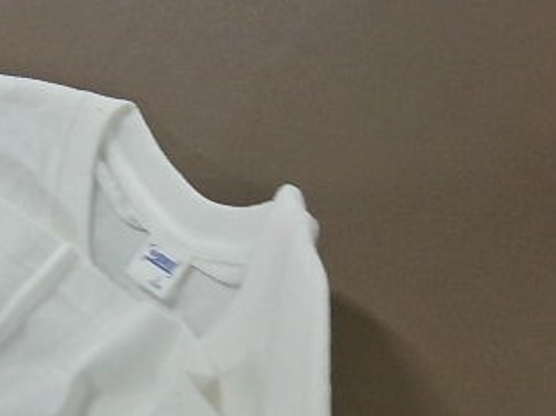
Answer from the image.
The distance from the camera to the spot at pixel (64, 46) is 18 in.
In camera coordinates, the spot at pixel (498, 365) has a depth of 14 in.
The picture puts the spot at pixel (503, 25) at a depth of 15 in.
The distance from the spot at pixel (438, 32) to the spot at pixel (68, 170) is 8 in.
The segment joining the spot at pixel (87, 32) and the spot at pixel (519, 123) has a length of 9 in.
The z-distance from the camera to the spot at pixel (87, 32) is 18 in.
The camera sees the spot at pixel (438, 32) at a depth of 16 in.
